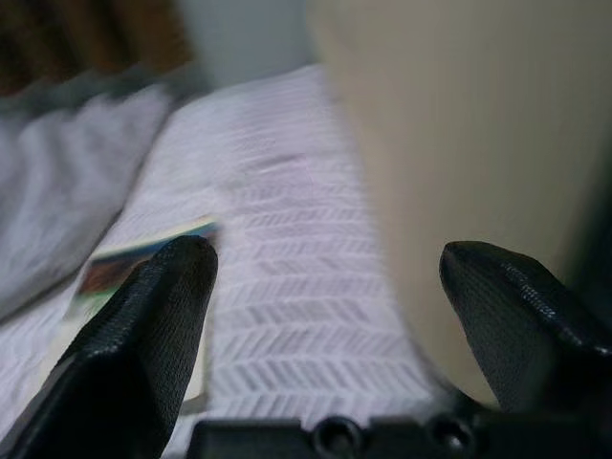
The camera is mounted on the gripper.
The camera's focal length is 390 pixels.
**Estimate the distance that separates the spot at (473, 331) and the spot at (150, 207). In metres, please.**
about 0.66 metres

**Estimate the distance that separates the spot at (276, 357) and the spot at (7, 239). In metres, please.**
about 0.51 metres

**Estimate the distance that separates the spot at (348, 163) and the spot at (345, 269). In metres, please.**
about 0.24 metres

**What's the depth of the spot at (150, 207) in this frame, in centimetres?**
about 67 centimetres

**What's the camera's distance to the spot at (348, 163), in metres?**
about 0.65 metres

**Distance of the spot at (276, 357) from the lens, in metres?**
about 0.41 metres

